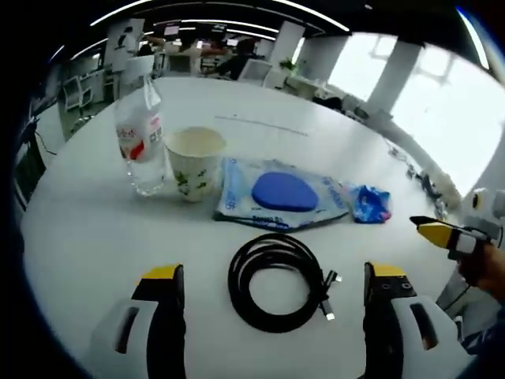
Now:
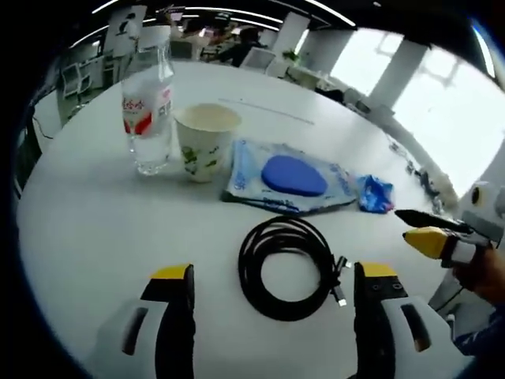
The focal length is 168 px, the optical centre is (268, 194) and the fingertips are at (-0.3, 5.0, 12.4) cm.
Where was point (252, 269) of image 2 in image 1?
[241, 284]
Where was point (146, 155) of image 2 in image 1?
[142, 177]
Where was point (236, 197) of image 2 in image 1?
[226, 216]
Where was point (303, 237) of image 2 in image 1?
[292, 253]
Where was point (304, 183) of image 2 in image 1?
[295, 199]
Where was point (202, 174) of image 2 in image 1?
[194, 194]
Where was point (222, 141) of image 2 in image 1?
[209, 165]
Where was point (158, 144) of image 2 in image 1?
[151, 169]
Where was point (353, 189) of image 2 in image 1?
[345, 202]
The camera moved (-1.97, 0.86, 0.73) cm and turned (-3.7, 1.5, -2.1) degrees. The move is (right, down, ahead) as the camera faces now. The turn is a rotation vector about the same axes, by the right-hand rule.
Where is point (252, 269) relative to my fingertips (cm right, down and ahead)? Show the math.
Match in image 1: (241, 284)
Lens distortion: too large to triangulate
Depth by eye ≈ 14.7 cm
Right of the camera ≈ -1.5 cm
Down from the camera ≈ 7.1 cm
Offset = (right, down, depth) − fingertips = (-1.5, 7.1, 14.7) − (-0.3, 5.0, 12.4) = (-1.2, 2.1, 2.3) cm
Between the fingers? no
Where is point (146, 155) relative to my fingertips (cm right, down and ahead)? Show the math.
Match in image 1: (142, 177)
Lens distortion: too large to triangulate
Depth by eye ≈ 15.1 cm
Right of the camera ≈ -14.1 cm
Down from the camera ≈ -4.5 cm
Offset = (right, down, depth) − fingertips = (-14.1, -4.5, 15.1) − (-0.3, 5.0, 12.4) = (-13.8, -9.5, 2.7) cm
Between the fingers? no
